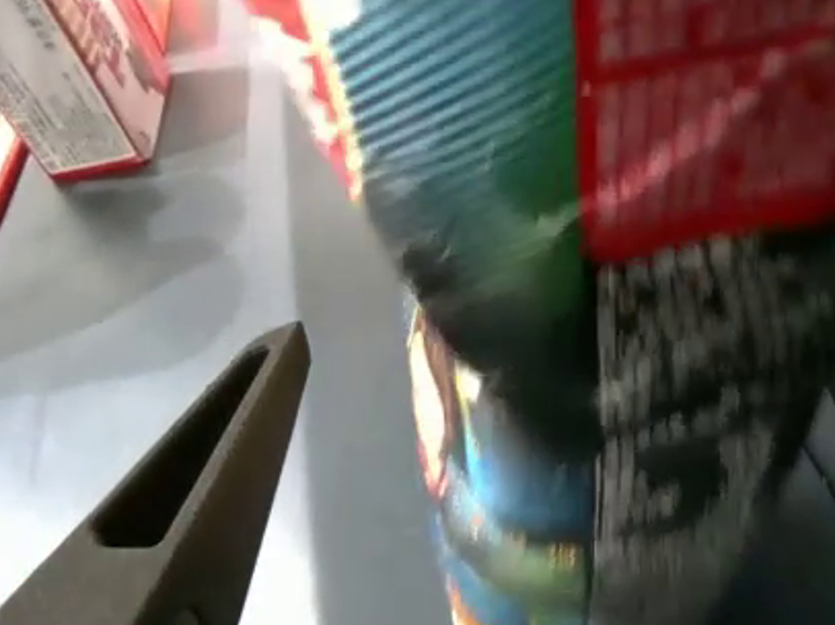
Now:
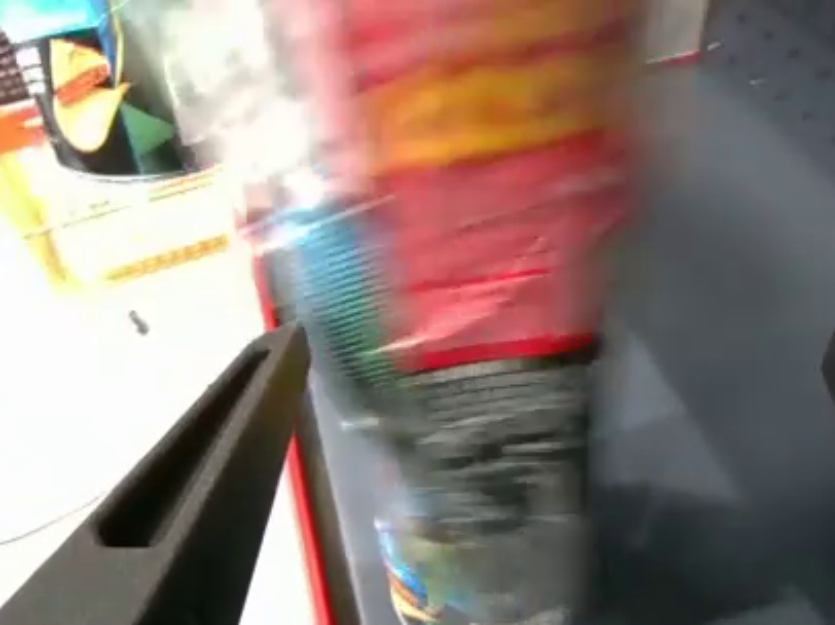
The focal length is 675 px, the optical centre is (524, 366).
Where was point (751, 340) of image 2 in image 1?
hidden
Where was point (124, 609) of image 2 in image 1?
on the gripper
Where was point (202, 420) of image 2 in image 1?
on the gripper
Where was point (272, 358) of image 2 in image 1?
on the gripper
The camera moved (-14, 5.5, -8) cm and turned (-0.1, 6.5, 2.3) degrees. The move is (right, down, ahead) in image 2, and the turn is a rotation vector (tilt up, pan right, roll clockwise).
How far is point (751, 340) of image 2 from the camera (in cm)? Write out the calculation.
Same point in image 1: hidden, so can't triangulate
Estimated depth ≈ 29.6 cm
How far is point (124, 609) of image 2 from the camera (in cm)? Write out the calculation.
Same point in image 1: it moves with the camera, so can't triangulate
Estimated depth ≈ 6.7 cm
